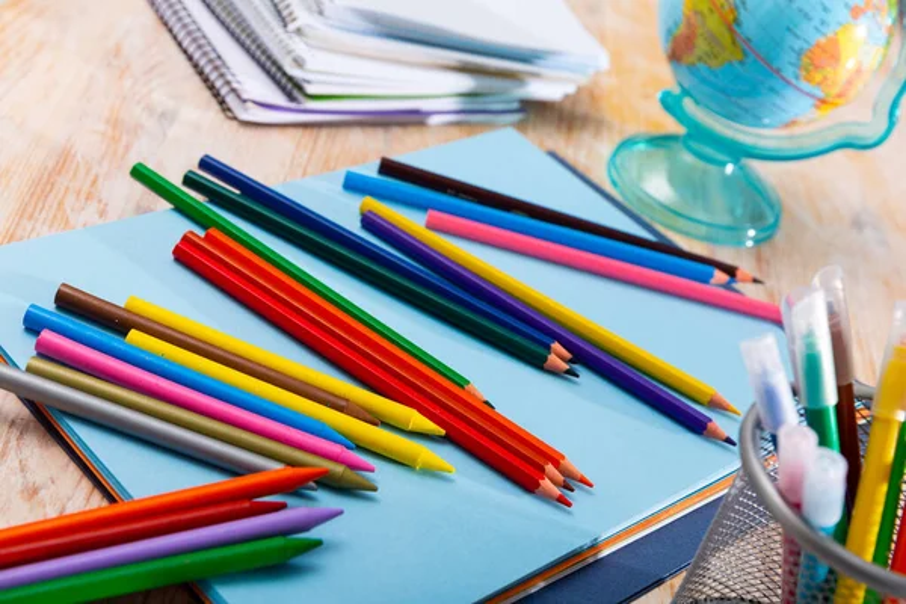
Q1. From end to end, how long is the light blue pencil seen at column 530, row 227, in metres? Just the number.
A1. 0.150

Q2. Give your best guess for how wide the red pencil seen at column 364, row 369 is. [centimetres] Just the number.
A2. 0.6

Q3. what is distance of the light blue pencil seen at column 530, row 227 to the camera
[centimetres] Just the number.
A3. 63.8

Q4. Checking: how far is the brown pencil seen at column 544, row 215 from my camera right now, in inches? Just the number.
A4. 25.5

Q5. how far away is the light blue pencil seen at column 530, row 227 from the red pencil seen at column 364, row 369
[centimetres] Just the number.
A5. 12.8

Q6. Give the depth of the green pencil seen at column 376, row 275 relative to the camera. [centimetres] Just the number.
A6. 58.6

